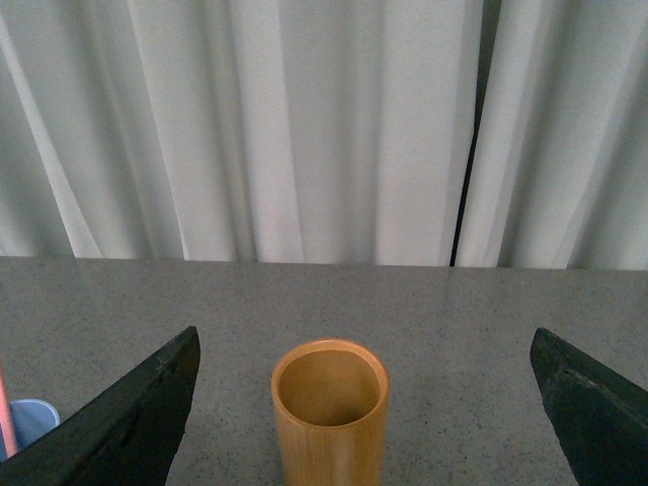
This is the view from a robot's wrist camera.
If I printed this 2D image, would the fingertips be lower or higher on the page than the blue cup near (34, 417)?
higher
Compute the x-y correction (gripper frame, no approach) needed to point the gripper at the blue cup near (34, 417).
left 22.4 centimeters, down 18.8 centimeters
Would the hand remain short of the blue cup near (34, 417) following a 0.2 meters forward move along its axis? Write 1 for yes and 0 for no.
0
